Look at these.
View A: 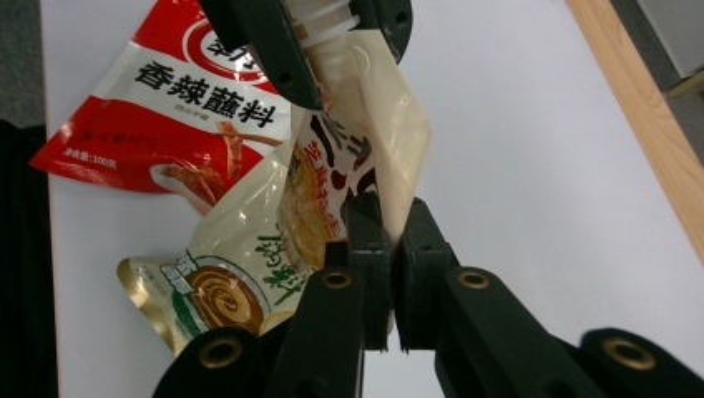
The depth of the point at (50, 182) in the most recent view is 0.252 meters.
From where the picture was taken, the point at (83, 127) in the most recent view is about 0.252 meters away.
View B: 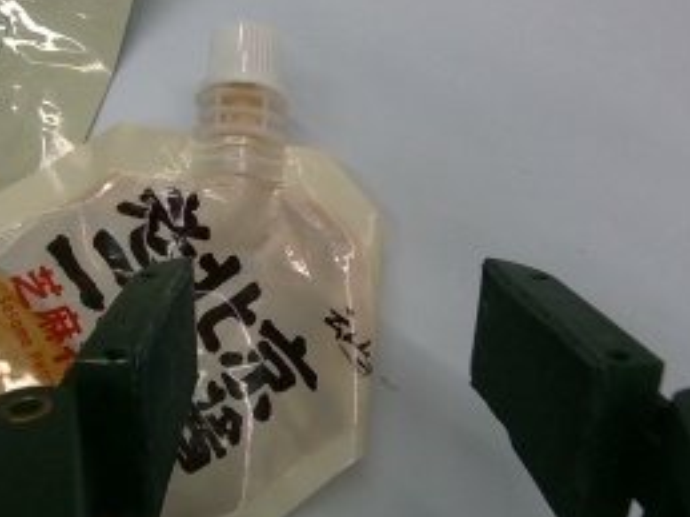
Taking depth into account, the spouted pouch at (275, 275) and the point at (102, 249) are 0.041 meters apart.
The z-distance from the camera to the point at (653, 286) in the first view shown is 0.301 meters.
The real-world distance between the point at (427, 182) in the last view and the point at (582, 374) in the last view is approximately 0.087 meters.
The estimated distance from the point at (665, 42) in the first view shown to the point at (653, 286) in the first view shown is 1.327 meters.
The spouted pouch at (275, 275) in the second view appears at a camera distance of 0.137 meters.
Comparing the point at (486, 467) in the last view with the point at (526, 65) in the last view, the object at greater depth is the point at (526, 65) in the last view.
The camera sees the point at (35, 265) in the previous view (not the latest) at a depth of 0.300 meters.
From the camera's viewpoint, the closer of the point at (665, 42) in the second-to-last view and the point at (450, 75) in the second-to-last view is the point at (450, 75) in the second-to-last view.
